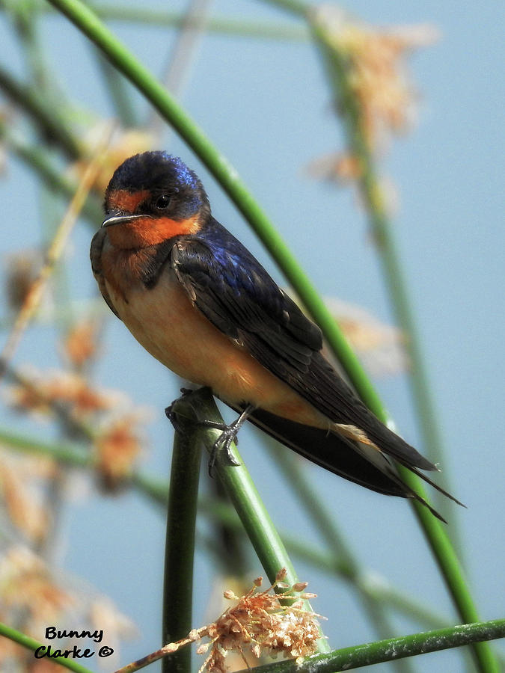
the barn swallow @ [234, 325] span across (metres) = 0.047
the barn swallow @ [234, 325] span (metres) = 0.166
depth to the barn swallow @ [234, 325] (metres) = 0.504
